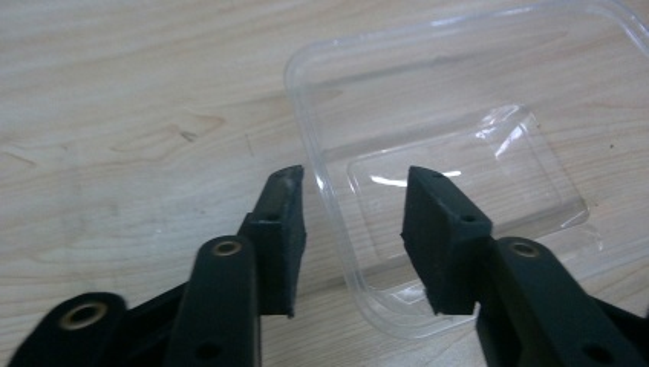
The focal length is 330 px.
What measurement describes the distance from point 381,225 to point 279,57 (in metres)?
0.12

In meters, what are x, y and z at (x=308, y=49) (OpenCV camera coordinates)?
(-0.011, -0.088, 0.217)

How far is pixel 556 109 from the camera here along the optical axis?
0.21 m

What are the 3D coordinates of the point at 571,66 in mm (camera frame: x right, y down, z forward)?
(169, -80, 225)

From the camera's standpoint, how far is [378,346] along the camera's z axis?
0.15 meters

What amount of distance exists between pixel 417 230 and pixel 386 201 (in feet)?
0.28

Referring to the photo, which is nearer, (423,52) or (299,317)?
(299,317)

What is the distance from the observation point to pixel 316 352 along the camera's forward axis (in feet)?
0.50

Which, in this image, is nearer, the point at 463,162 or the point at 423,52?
the point at 463,162

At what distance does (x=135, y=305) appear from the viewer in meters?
0.15

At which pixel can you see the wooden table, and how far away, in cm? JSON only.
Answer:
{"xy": [130, 100], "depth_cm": 19.5}

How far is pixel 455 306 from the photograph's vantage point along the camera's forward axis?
3.28 inches

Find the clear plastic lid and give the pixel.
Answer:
[450,146]

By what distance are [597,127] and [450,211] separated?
0.20 m

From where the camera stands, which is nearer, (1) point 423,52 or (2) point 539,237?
(2) point 539,237

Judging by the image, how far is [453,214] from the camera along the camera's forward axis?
0.08 m

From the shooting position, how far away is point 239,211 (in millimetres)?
174

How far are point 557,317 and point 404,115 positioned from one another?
0.16 metres

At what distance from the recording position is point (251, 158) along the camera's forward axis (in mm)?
186
